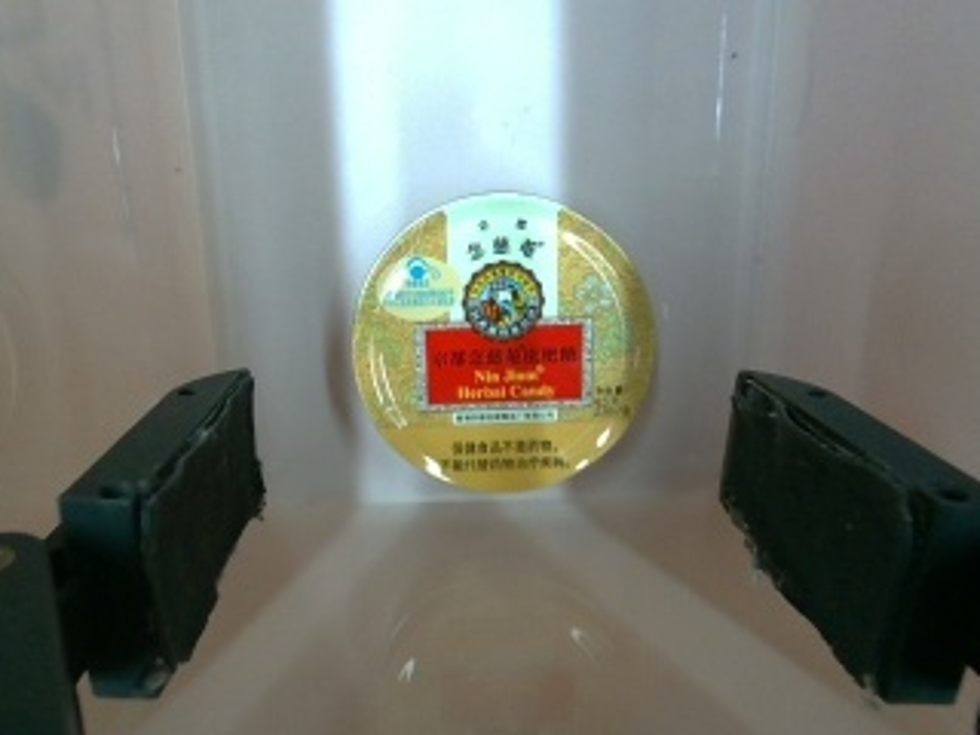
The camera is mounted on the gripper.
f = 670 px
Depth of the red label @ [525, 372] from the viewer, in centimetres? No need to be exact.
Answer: Around 15 centimetres.
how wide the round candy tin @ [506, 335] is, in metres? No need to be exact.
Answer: Around 0.07 metres.
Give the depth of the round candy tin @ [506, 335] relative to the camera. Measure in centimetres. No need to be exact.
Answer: Around 15 centimetres.
